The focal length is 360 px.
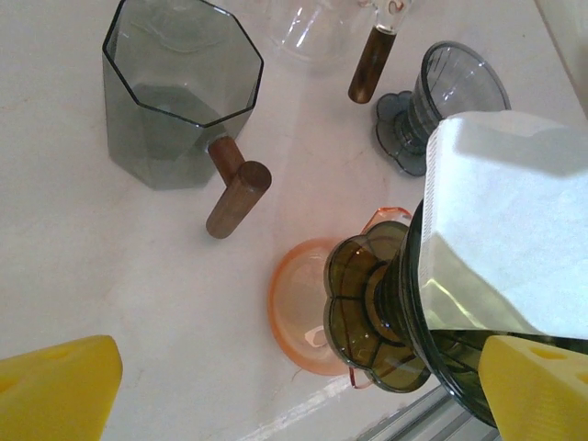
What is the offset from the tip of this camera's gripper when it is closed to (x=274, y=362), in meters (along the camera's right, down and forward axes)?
(-0.016, 0.070, 0.172)

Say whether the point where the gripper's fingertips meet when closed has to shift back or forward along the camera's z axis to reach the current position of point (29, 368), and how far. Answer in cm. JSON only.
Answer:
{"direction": "back", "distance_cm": 2.1}

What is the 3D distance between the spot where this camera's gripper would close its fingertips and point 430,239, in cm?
6.5

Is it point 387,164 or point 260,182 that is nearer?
point 260,182

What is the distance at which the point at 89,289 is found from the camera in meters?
0.228

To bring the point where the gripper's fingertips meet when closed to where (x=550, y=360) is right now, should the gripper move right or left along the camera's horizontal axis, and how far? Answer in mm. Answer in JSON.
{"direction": "right", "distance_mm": 53}

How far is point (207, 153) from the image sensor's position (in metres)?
0.217

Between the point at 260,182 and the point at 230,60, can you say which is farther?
the point at 230,60

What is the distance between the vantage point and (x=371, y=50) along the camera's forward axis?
0.289 m

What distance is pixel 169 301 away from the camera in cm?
24.6

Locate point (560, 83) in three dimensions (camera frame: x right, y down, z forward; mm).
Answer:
(415, -213, 557)

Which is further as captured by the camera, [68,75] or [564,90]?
[564,90]

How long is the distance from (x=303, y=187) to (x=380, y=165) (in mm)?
92

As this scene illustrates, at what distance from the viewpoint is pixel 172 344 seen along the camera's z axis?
0.787ft

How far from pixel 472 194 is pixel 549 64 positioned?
0.595 m

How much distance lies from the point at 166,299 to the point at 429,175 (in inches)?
7.59

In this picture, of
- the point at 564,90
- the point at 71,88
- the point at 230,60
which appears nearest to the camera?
the point at 230,60

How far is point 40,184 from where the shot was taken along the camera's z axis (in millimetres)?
231

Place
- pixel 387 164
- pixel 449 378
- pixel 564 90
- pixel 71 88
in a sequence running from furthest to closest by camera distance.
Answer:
pixel 564 90, pixel 387 164, pixel 71 88, pixel 449 378

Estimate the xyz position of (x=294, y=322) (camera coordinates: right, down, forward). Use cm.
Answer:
(0.0, 7.7, 27.3)

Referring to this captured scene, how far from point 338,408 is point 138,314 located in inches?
6.50

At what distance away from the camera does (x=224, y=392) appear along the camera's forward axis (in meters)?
0.246

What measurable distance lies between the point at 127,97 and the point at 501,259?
0.181m

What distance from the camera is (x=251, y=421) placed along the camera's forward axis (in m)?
0.248

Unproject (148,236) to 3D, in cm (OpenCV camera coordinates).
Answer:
(-10.2, 1.2, 25.1)

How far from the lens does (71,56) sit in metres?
0.258

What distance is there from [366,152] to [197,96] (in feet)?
0.537
